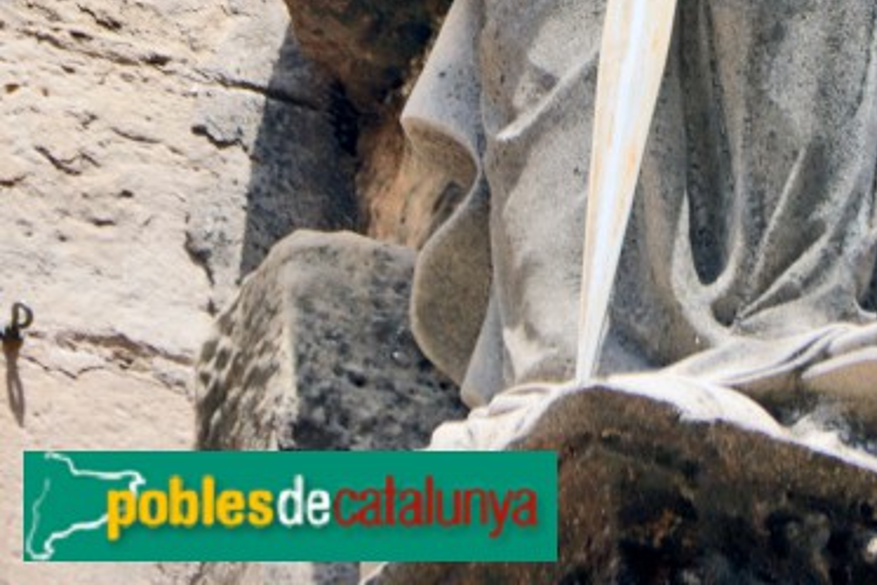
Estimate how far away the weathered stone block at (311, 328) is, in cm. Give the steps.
Opposite edges: (194, 397), (457, 398)
Actual span ≈ 22.7 cm
Span in the image = √((457 − 194)² + (398 − 397)²) = 263 px
Focal length ≈ 8720 px
Distance from the camera = focal length × actual span ÷ span in the image = 8720 × 22.7 ÷ 263 = 752.6 cm
